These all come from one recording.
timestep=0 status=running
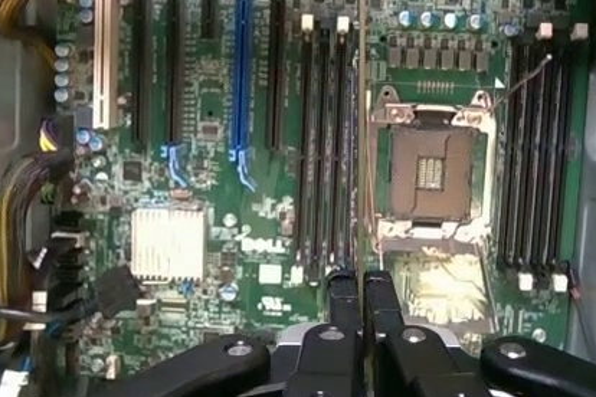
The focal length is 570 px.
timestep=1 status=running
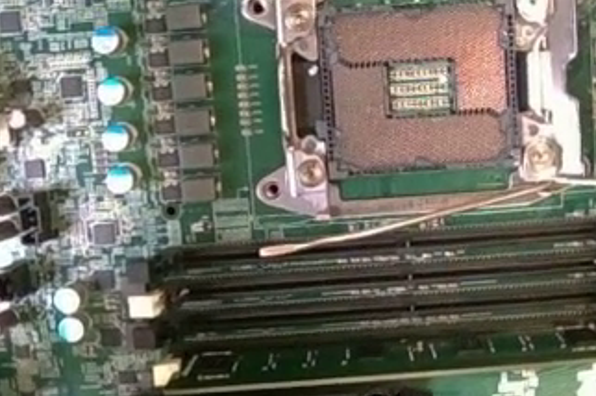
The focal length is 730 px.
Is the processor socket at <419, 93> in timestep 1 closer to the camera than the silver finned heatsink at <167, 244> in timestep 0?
Yes
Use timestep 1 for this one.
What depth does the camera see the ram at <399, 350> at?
0.219 meters
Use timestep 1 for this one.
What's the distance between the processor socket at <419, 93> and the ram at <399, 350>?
0.078 meters
